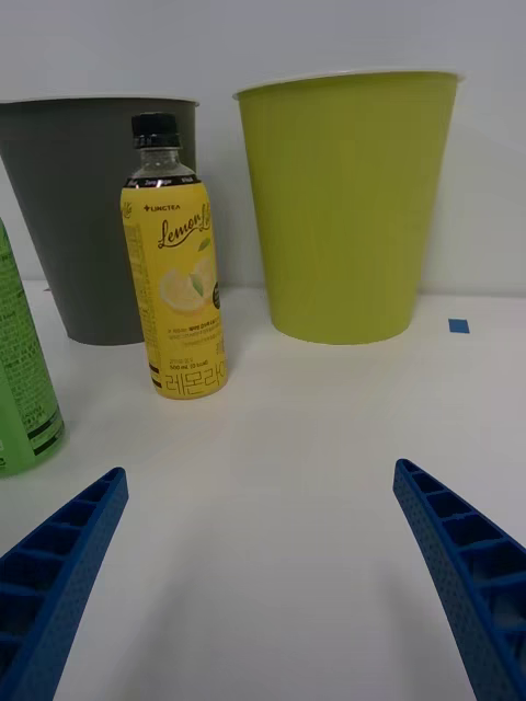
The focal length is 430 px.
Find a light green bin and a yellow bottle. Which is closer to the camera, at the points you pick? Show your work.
Light green bin: pixel (344, 193), depth ~ 36.1 cm
Yellow bottle: pixel (167, 220), depth ~ 28.7 cm
Depths: 28.7 < 36.1
Answer: yellow bottle
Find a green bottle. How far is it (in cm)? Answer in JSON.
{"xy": [32, 422], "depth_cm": 27.2}
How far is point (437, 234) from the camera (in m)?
0.529
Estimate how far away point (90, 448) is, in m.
0.301
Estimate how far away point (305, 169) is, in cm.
36.0
